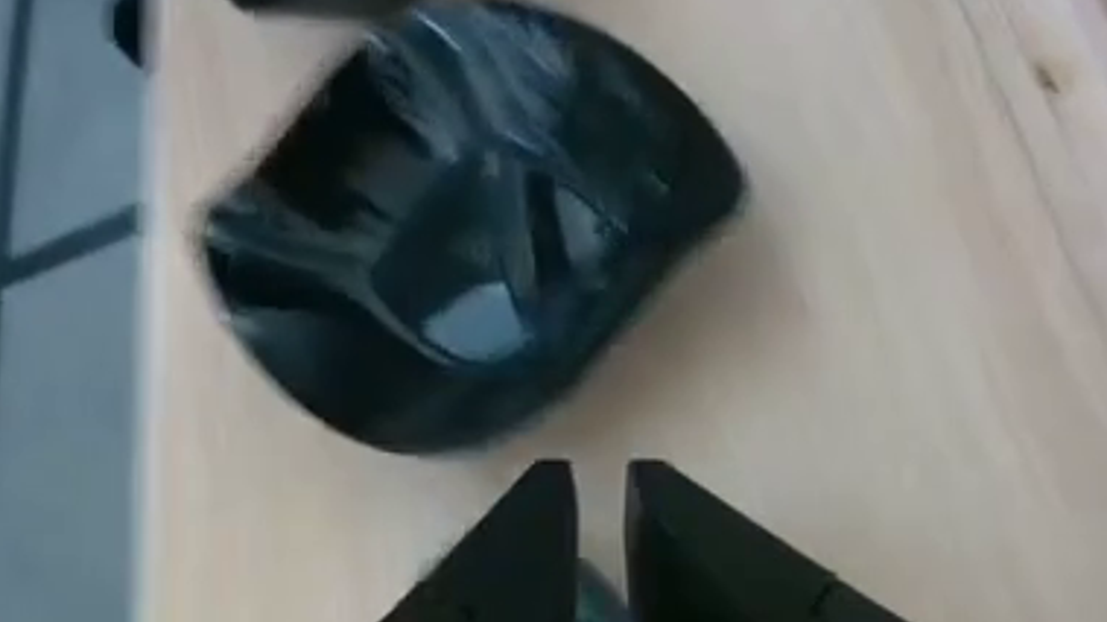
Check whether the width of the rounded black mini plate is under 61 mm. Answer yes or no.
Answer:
No.
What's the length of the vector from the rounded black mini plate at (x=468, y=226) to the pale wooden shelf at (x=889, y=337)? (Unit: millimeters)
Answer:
76
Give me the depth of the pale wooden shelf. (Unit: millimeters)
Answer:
156
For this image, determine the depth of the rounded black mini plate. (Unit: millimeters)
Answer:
175
